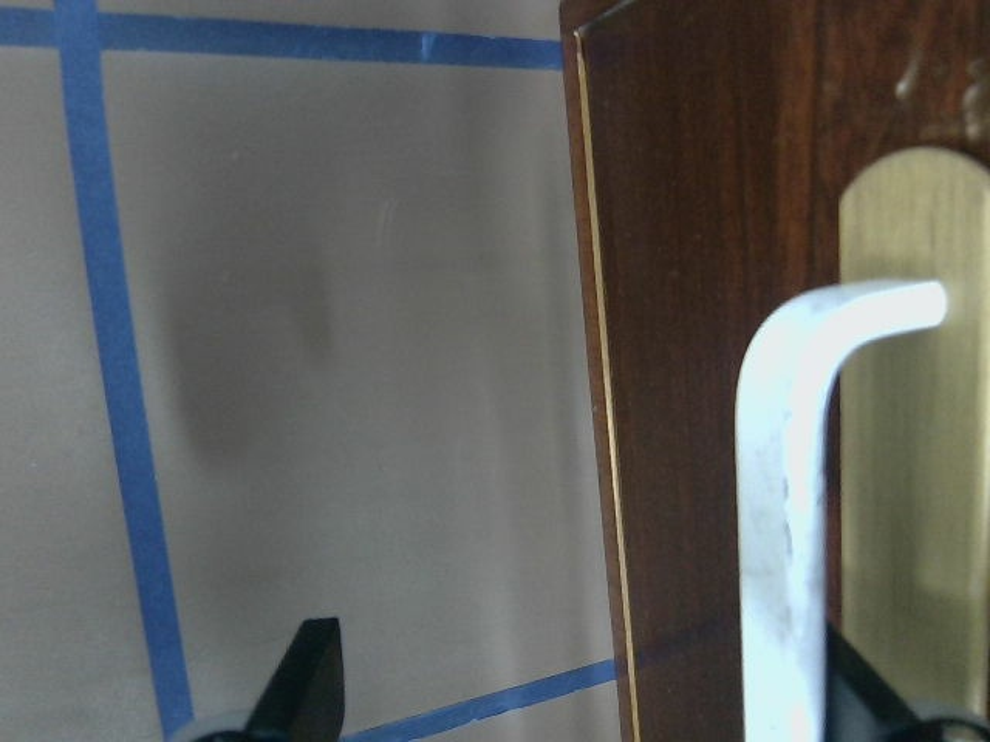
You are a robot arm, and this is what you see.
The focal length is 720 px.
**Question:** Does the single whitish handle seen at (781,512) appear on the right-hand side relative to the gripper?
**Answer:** Yes.

